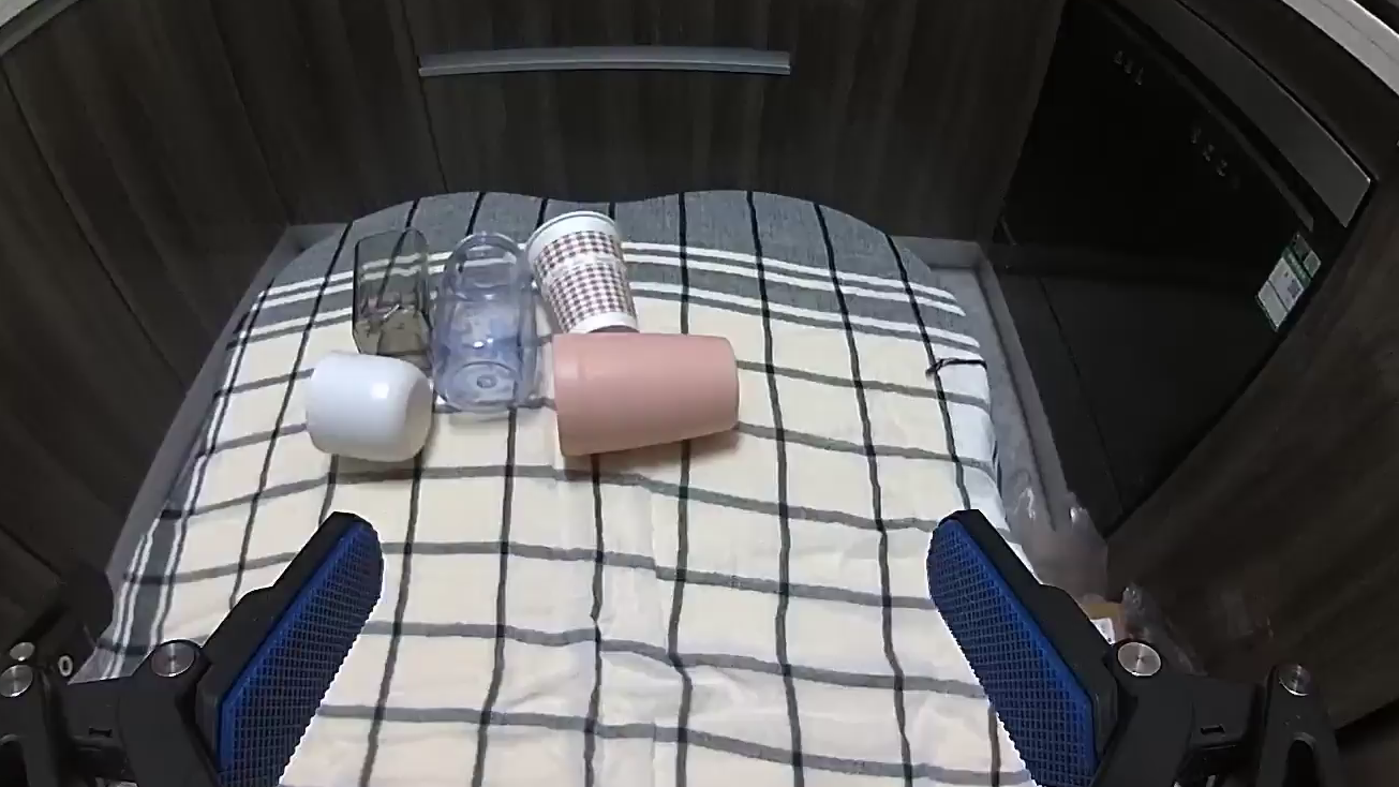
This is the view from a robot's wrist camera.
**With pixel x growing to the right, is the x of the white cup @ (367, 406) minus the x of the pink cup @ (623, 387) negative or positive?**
Negative.

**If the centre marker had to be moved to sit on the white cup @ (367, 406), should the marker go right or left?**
Left.

